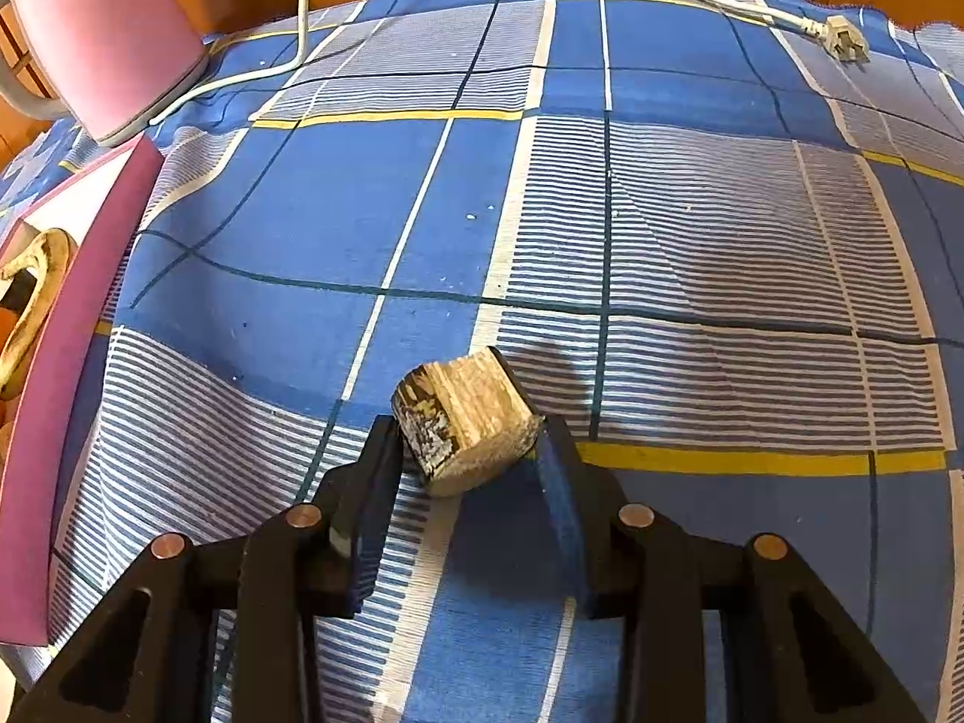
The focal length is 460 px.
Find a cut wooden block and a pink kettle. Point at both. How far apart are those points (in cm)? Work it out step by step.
Cut wooden block: pixel (467, 422), depth ≈ 10.2 cm
Pink kettle: pixel (116, 46), depth ≈ 25.1 cm
Difference in the image plane ≈ 37.4 cm
Depth difference = 25.1 − 10.2 = 14.9 cm
Total distance = √(difference in the image plane² + depth difference²) = √(37.4² + 14.9²) = 40.3 cm
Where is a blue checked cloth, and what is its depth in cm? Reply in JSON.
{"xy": [788, 286], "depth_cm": 13.2}
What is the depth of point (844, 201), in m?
0.146
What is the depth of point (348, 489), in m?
0.084
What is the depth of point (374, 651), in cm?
9.2
